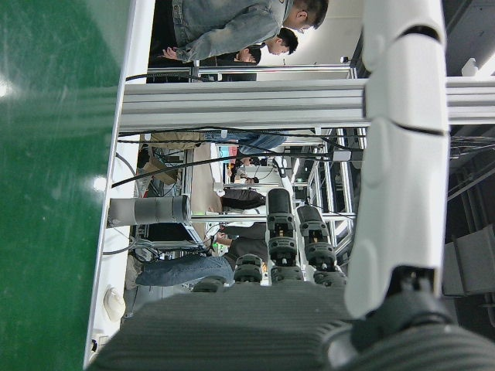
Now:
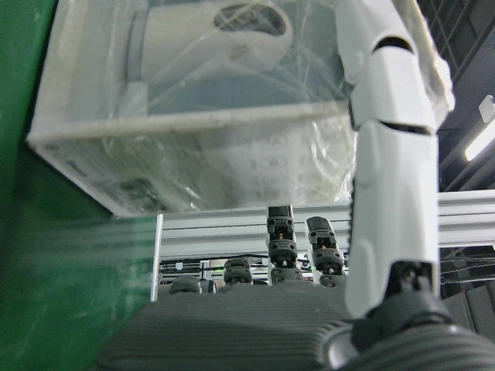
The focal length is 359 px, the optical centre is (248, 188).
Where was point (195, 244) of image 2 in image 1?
[161, 117]
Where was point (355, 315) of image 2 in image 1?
on the gripper
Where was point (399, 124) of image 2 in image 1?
moved
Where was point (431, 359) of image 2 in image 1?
on the gripper
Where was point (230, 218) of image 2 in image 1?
[193, 95]
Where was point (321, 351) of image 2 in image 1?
moved
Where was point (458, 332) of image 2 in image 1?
on the gripper
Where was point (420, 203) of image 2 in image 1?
on the gripper
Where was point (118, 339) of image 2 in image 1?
on the gripper
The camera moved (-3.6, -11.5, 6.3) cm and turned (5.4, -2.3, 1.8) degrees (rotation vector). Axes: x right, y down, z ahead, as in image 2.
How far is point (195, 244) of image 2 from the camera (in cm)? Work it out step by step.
Same point in image 1: (161, 117)
Lens distortion: small
Without the rotation = (161, 117) rotated by (-5.4, 2.3, -1.8) degrees = (176, 155)
Parallax in y = 155 − 244 = -89 px
Pixels from centre = 155 − 188 = -33 px
Depth = (focal length × move down − pixels from centre × move ahead) / parallax = (359 × (-11.5) − (-33) × 6.3) / (-89) = (-4128.5 − (-207.9)) / (-89) = -3920.6 / (-89) = 44.1 cm
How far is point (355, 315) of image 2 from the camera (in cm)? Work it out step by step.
Same point in image 1: it moves with the camera, so can't triangulate
Depth by eye ≈ 7.3 cm
